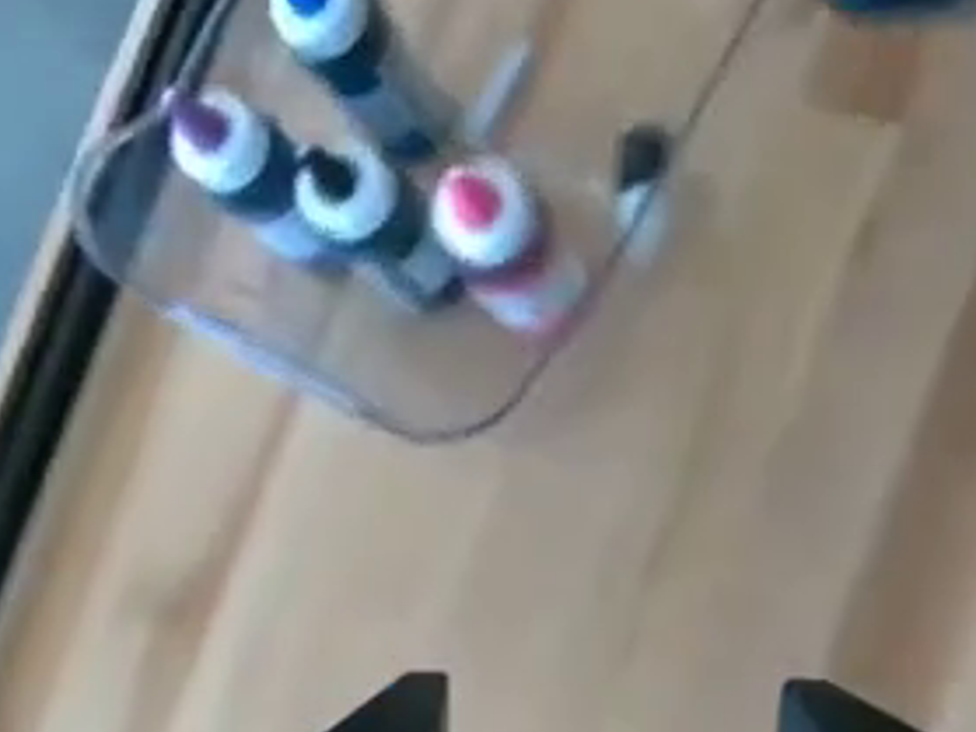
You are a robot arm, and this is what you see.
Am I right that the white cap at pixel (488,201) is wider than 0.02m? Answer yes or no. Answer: Yes.
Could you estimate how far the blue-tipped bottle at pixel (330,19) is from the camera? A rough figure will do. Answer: 0.36m.
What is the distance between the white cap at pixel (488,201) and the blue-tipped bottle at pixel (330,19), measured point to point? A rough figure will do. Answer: 0.08m.
